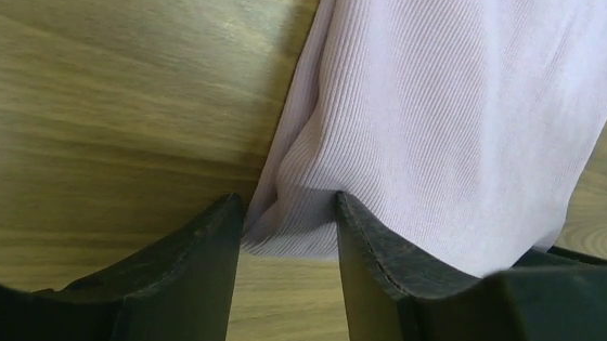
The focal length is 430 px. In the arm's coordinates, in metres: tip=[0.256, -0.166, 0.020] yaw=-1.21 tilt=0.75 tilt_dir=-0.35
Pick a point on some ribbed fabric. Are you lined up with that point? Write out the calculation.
Ribbed fabric: pixel (478, 38)
Going straight down, the gripper lands at: (287, 201)
Gap right in the image: about 0.082 m
Gap up in the image: about 0.053 m
Image right, in the arm's axes = (cos(yaw), sin(yaw)) = (cos(-1.21), sin(-1.21)) = (0.353, -0.936)
Image up, in the arm's axes = (-sin(yaw), cos(yaw)) = (0.936, 0.353)
Move = gap right * image right + gap up * image up = 0.082 * (0.353, -0.936) + 0.053 * (0.936, 0.353) = (0.079, -0.058) m
Target = tip + move = (0.256, -0.166) + (0.079, -0.058) = (0.335, -0.224) m
Distance to move = sqrt(0.079^2 + (-0.058)^2) = 0.098 m
Lined up (within 0.02 m)? 0.098 >= 0.02, so no
